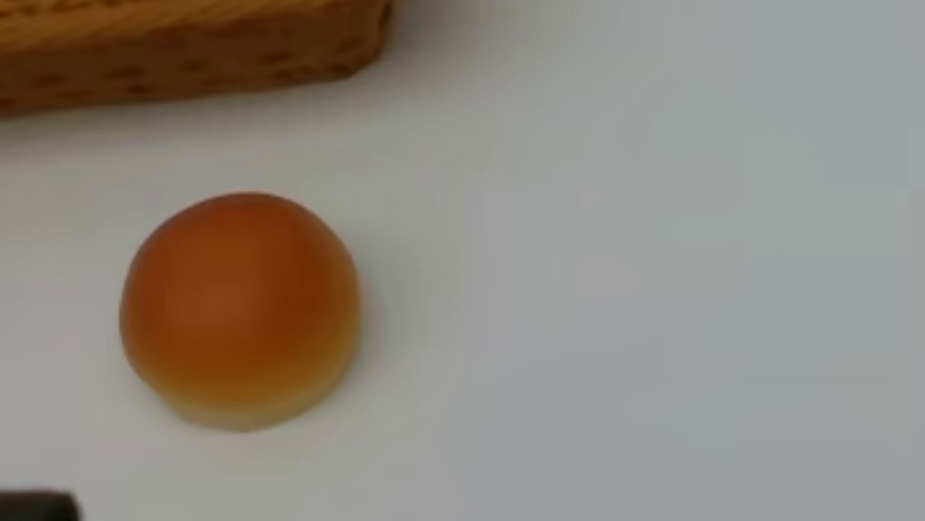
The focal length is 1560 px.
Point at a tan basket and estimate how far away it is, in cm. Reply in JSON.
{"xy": [60, 58], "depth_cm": 50.7}
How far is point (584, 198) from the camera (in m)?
0.496
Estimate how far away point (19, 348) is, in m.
0.475
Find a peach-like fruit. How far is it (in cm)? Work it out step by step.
Pixel: (242, 307)
Opposite edges: (120, 311), (361, 311)
Apparent span = 361 - 120 = 241 px
Actual span: about 6.6 cm
Depth = focal length * actual span / apparent span = 1560 * 6.6 / 241 = 42.7 cm
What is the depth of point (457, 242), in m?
0.488
